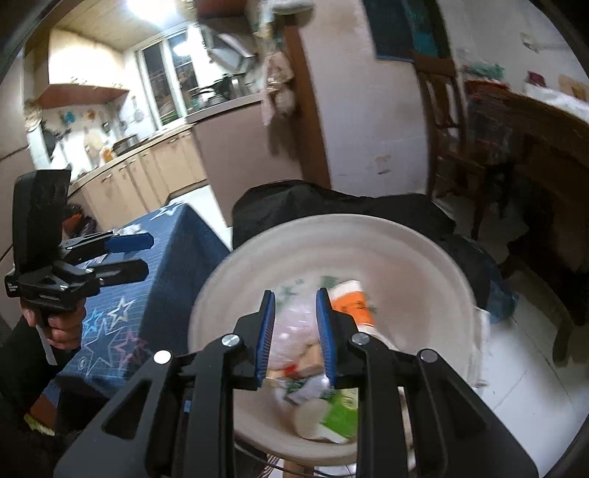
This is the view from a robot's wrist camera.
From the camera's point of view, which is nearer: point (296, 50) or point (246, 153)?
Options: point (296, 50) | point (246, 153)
point (296, 50)
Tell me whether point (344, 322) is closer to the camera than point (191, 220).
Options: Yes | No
Yes
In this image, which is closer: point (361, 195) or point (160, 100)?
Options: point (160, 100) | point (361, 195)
point (361, 195)
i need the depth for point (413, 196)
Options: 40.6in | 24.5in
40.6in
